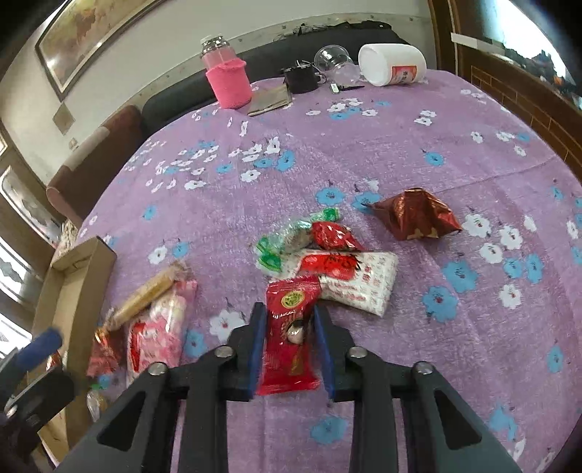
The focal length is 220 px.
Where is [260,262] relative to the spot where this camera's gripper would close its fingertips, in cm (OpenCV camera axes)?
(-2.0, -2.9, 2.1)

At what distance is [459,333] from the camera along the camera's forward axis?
94 millimetres

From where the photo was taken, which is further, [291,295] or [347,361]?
[291,295]

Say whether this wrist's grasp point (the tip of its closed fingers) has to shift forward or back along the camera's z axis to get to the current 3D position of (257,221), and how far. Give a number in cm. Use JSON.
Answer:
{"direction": "forward", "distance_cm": 5.6}

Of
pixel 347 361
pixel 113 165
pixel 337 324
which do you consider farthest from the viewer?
pixel 113 165

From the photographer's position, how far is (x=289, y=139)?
21.6 cm

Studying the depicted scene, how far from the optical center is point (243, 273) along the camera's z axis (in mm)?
161

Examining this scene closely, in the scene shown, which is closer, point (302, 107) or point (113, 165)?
point (302, 107)

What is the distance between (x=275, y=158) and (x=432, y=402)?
23.9cm

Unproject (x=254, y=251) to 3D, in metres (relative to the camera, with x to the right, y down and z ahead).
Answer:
(-0.025, 0.000, 0.168)

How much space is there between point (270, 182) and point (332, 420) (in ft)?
0.65

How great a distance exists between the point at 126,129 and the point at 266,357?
183.7cm

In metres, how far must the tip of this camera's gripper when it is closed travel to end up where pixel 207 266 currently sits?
0.08

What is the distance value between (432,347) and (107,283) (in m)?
0.32

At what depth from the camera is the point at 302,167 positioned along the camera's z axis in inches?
8.07

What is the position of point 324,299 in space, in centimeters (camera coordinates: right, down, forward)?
(2.2, 2.9, 13.1)

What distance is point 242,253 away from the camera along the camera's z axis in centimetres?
17.1

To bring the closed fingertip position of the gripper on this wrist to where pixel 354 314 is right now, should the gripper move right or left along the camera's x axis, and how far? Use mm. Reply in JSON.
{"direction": "right", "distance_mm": 38}

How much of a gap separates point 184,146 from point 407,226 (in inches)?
15.69

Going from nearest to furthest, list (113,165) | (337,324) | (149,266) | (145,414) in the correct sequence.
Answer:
(145,414)
(337,324)
(149,266)
(113,165)

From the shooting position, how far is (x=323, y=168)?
191 mm

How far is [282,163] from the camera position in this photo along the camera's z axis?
217 millimetres

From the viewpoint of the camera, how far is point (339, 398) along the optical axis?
0.213ft

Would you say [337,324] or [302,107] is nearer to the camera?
[337,324]

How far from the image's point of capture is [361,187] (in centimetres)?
16.8

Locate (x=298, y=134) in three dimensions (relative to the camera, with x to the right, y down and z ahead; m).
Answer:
(0.014, -0.146, 0.252)

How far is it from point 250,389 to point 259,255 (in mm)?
106
